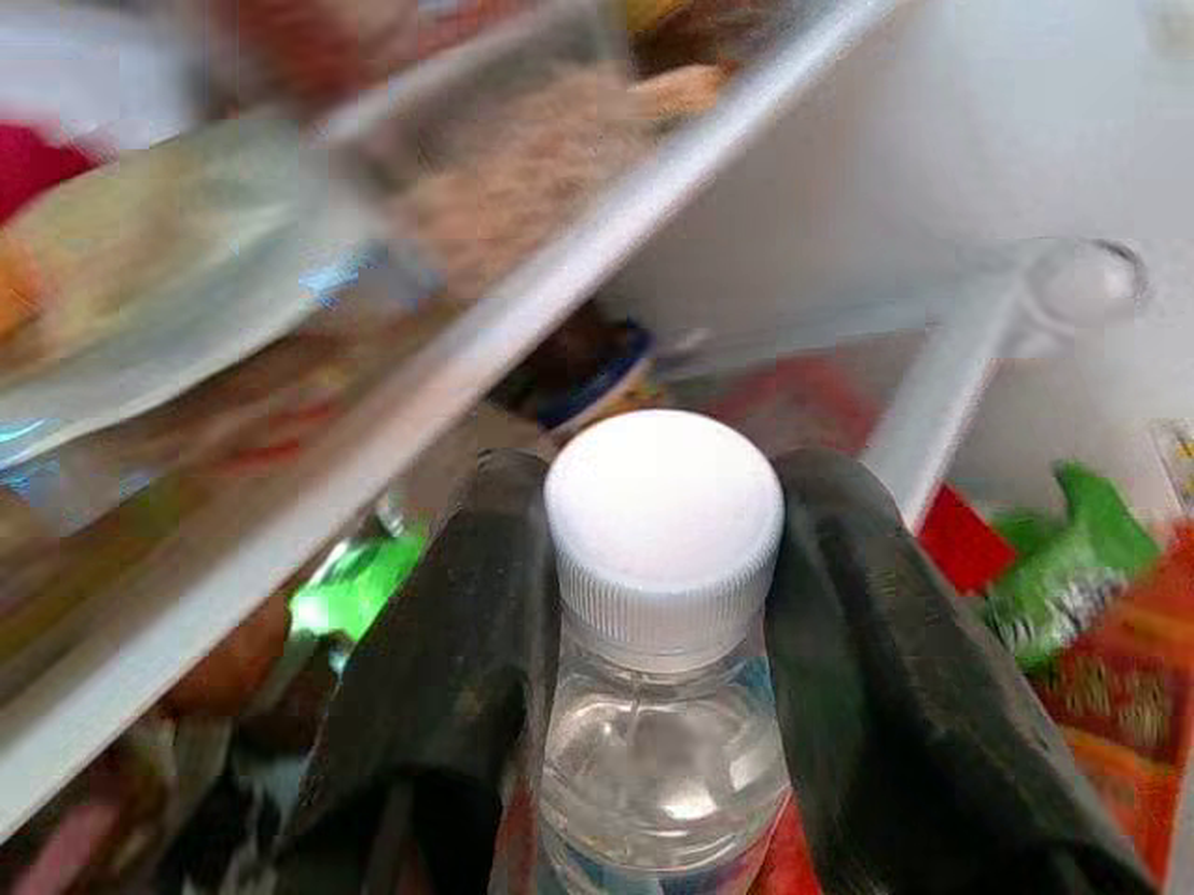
The round white lid at [665, 504] width?
A. 4.4cm B. 2.4cm
B.
Estimate the distance between the camera and the bottle at [665, 772].
A. 10.4cm B. 7.1cm C. 4.8cm
A.
If I'm looking through this camera, how far away is the round white lid at [665, 504]?
A. 0.9cm B. 1.9cm C. 4.0cm D. 8.4cm
D.
